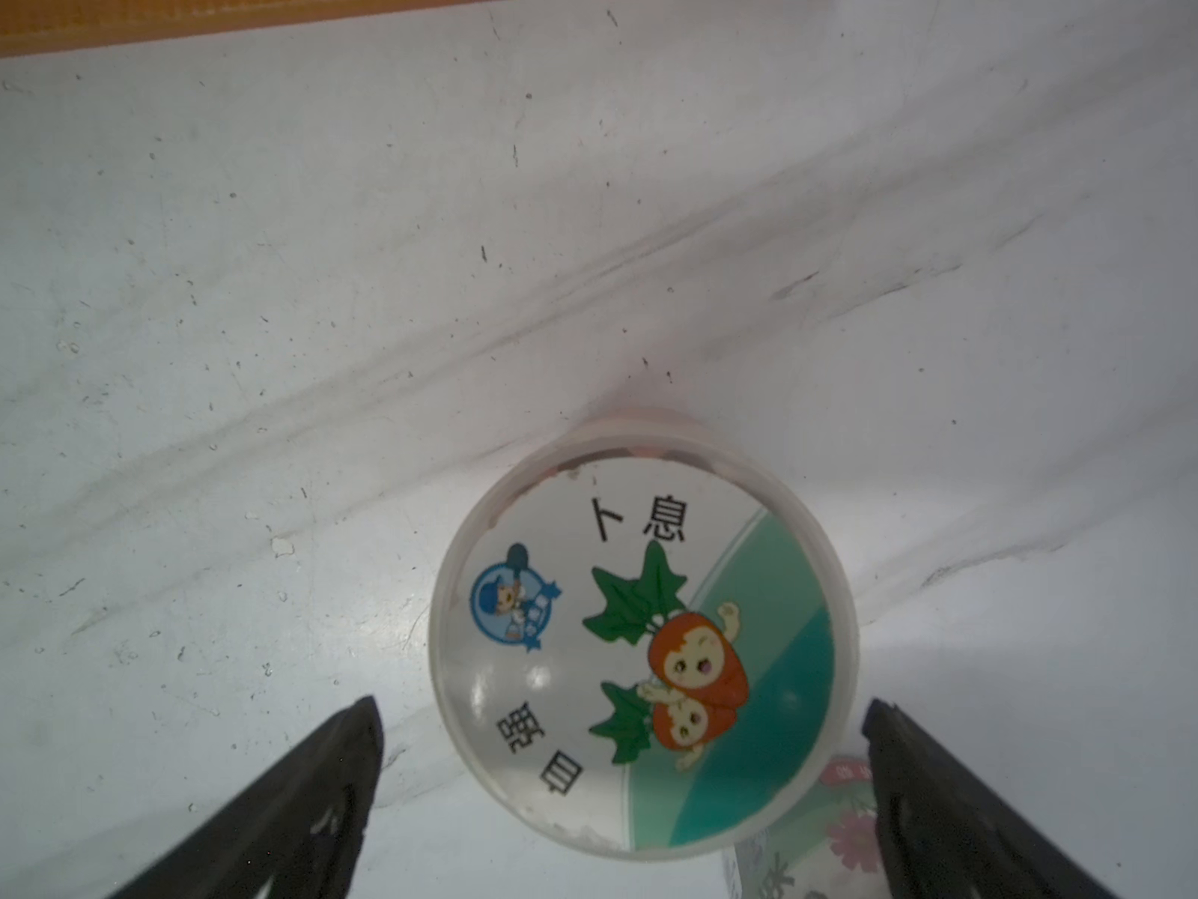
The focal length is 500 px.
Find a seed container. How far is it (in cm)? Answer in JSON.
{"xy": [645, 646], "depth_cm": 9.6}
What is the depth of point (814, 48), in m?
0.158
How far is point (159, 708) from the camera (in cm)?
20.3
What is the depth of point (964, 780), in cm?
7.4
